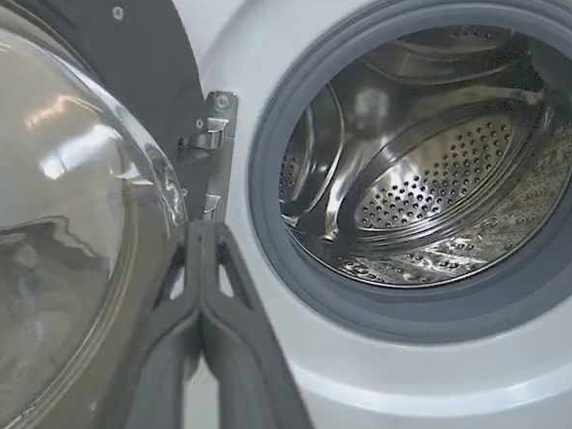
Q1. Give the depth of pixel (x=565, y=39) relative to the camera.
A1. I'd say 39.5 centimeters.

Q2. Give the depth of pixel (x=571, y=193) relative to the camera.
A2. I'd say 48.9 centimeters.

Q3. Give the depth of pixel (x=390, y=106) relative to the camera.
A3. I'd say 79.3 centimeters.

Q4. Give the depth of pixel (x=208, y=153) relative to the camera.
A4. I'd say 40.2 centimeters.

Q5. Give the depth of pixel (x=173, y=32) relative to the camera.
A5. I'd say 31.5 centimeters.

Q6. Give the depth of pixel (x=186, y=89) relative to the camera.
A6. I'd say 34.4 centimeters.

